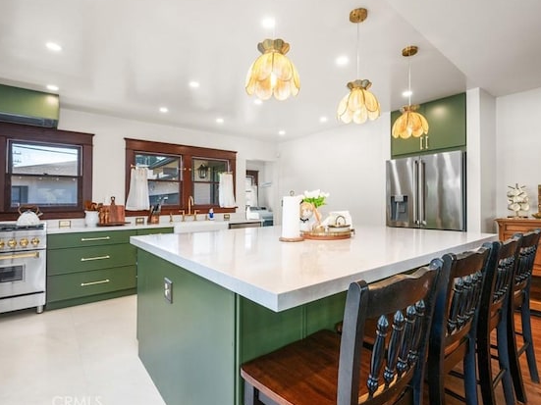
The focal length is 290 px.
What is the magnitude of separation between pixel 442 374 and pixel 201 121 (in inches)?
174

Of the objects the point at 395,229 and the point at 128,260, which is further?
the point at 128,260

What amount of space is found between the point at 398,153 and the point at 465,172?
0.97m

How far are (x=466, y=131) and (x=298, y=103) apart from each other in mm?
2078

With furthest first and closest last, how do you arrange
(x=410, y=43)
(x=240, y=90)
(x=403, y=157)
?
1. (x=403, y=157)
2. (x=240, y=90)
3. (x=410, y=43)

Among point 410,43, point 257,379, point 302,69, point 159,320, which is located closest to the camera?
point 257,379

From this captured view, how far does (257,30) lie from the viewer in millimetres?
2230

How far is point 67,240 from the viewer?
3373mm

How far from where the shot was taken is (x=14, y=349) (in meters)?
2.40

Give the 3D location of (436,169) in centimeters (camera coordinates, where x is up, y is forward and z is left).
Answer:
(42, 365, -209)

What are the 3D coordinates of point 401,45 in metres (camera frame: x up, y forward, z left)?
(1.32, 2.43, -1.09)

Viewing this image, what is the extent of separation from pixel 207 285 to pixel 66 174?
3795mm

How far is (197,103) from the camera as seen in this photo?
12.5ft

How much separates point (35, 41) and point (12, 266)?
2.25 meters

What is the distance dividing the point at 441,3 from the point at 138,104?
3446mm

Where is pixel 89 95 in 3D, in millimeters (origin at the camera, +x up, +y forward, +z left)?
(1281, 3483, 2162)

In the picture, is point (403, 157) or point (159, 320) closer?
point (159, 320)

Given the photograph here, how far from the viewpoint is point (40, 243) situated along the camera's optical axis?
319 cm

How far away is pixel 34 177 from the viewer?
3.78m

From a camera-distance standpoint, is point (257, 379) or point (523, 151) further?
point (523, 151)

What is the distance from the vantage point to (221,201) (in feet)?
17.8

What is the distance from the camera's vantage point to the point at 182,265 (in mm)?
1333

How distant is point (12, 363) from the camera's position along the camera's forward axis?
7.20ft
